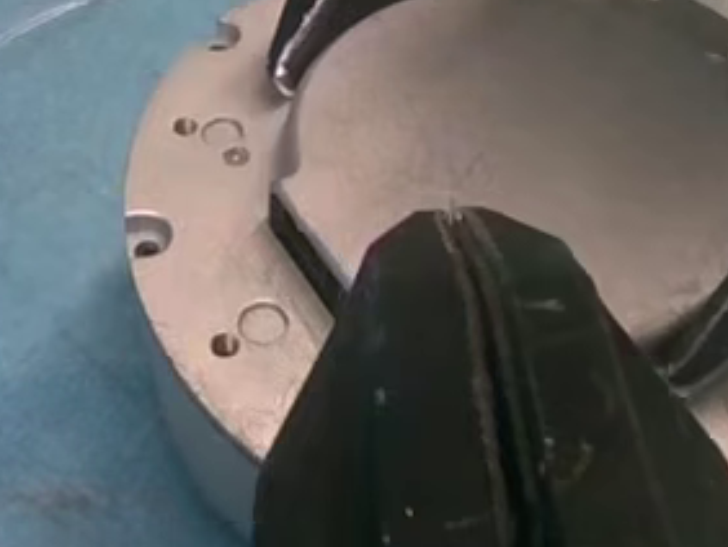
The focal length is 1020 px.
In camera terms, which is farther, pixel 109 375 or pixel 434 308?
pixel 109 375

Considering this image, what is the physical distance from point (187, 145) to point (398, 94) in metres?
0.026

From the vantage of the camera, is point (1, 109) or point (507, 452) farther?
point (1, 109)

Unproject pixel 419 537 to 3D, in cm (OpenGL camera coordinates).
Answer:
(0.3, -1.5, -5.9)

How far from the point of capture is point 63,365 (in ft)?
0.467

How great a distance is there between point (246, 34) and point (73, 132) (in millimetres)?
49

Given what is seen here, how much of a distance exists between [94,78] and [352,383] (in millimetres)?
124

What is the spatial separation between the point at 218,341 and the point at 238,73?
0.132ft

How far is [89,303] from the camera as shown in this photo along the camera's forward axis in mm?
149

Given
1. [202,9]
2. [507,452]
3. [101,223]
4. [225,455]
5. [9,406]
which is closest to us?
[507,452]

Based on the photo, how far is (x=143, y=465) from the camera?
0.440 ft

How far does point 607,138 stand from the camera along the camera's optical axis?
0.119 m

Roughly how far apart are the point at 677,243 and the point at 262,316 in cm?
4.5

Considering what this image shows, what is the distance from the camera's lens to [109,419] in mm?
138

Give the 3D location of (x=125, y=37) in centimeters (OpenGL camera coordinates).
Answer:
(-4.5, 4.4, -18.6)

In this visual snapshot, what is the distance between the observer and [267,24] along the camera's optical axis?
136 millimetres

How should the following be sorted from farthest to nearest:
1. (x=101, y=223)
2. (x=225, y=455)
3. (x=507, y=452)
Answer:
1. (x=101, y=223)
2. (x=225, y=455)
3. (x=507, y=452)

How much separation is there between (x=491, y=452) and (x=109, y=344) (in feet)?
0.299

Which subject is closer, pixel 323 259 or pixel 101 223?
pixel 323 259

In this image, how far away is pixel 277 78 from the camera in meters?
0.126

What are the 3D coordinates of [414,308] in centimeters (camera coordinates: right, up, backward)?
(0.4, -0.3, -7.7)

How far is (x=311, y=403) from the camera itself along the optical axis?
2.92 inches

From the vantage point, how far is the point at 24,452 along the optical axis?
0.134 metres
